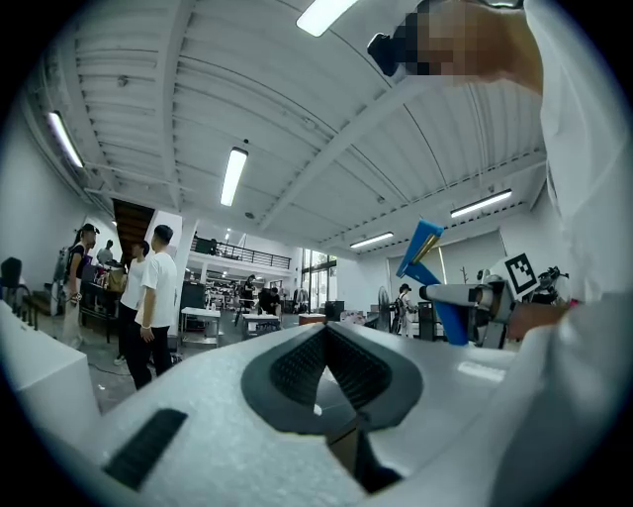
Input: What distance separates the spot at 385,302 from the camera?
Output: 2.39 m
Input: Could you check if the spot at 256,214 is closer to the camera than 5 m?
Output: yes
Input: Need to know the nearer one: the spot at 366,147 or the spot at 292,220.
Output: the spot at 366,147
